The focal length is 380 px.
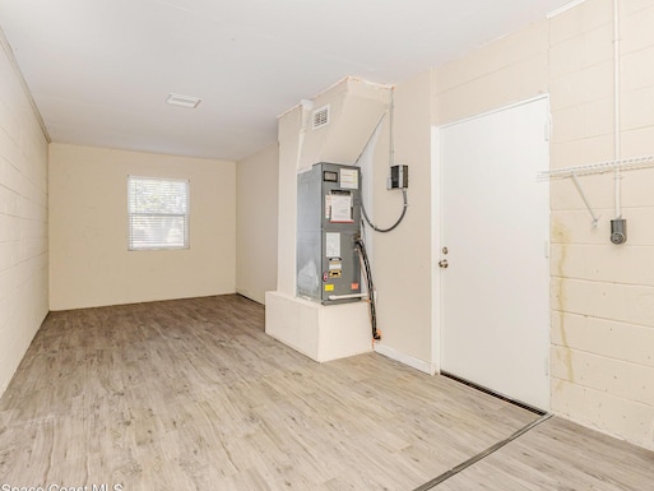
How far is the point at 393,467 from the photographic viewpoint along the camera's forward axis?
6.51 ft

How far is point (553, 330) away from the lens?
7.86 ft

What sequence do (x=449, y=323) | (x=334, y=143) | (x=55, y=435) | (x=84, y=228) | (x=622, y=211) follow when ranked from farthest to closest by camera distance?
(x=84, y=228) > (x=334, y=143) > (x=449, y=323) > (x=55, y=435) > (x=622, y=211)

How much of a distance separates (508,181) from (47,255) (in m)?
6.46

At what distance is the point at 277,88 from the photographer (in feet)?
12.3

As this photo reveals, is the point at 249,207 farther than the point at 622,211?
Yes

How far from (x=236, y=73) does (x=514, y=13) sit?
7.40ft

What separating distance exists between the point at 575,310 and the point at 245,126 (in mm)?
4341

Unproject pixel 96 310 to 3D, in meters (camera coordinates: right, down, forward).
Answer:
(-3.53, 1.00, 6.23)

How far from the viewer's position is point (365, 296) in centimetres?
396

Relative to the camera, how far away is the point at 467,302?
298 centimetres

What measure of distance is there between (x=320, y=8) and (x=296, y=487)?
270 cm

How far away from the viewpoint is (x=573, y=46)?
2.27 metres

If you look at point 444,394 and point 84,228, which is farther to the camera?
point 84,228

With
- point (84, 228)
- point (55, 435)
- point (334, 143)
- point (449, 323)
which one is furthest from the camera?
point (84, 228)

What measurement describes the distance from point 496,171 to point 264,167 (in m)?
4.44

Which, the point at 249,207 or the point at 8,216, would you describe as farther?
the point at 249,207

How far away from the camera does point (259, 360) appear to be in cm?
372

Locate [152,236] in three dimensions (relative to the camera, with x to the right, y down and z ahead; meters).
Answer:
(-3.03, -0.16, 6.98)

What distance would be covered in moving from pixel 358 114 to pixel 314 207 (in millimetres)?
1008

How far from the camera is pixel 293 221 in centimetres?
436

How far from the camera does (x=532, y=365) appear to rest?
2547mm

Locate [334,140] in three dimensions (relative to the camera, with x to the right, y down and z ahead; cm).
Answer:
(9, -102, 372)
